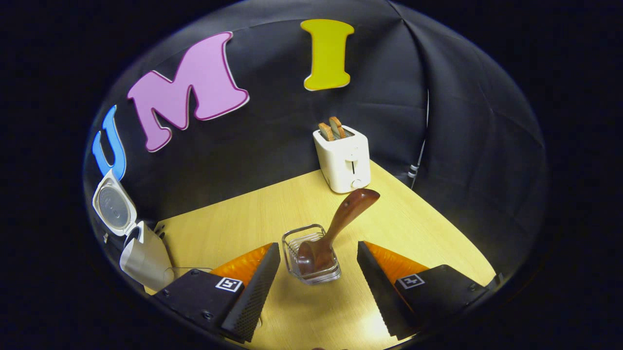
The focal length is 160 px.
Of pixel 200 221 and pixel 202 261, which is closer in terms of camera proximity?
pixel 202 261

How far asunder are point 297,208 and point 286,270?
209mm

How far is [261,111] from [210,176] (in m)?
0.295

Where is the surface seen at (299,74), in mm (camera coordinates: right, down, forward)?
(-36, -330, 340)

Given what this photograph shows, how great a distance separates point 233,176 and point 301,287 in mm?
429

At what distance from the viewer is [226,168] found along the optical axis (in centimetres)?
45.2

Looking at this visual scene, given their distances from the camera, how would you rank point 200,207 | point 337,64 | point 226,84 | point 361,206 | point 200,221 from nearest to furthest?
point 361,206 < point 226,84 < point 337,64 < point 200,221 < point 200,207

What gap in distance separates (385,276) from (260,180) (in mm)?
521

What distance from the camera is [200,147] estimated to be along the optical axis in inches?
14.32

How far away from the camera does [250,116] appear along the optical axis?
0.375m

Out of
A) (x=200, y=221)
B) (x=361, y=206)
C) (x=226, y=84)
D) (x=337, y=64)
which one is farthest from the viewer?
(x=200, y=221)

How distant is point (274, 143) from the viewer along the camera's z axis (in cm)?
46.5

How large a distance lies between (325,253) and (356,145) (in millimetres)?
288

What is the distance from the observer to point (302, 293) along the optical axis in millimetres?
224

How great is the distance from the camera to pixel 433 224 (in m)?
0.271

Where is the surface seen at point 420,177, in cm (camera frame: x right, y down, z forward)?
(49.4, -0.9, 59.0)

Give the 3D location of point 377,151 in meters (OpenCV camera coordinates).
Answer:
(0.260, -0.125, 0.578)

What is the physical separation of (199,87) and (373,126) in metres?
0.573

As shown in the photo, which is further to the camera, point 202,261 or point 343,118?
point 343,118

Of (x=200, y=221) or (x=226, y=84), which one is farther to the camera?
(x=200, y=221)

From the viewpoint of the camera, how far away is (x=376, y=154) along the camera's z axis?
584 millimetres

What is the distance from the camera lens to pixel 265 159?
490mm

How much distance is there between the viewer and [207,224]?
0.442m
